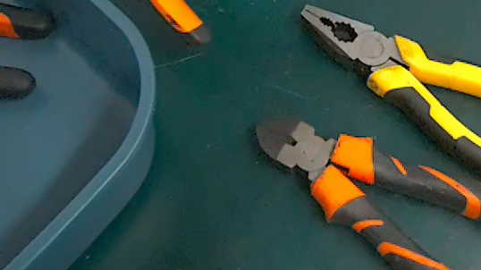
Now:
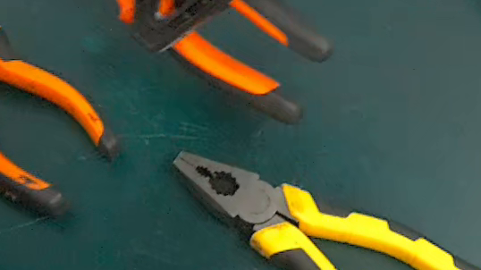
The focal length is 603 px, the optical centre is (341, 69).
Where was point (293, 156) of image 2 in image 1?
[403, 15]
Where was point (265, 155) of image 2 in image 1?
[376, 13]
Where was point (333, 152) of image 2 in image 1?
[440, 14]
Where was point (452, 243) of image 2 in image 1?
out of view
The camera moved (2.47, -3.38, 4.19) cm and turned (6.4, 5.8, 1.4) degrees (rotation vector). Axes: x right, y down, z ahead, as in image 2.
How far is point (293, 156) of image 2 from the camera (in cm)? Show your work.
Match in image 1: (403, 15)
Lens distortion: small, but non-square pixels can throw off triangulation
Estimated depth ≈ 32.1 cm
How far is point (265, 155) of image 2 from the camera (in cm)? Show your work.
Match in image 1: (376, 13)
Lens distortion: small, but non-square pixels can throw off triangulation
Estimated depth ≈ 31.8 cm
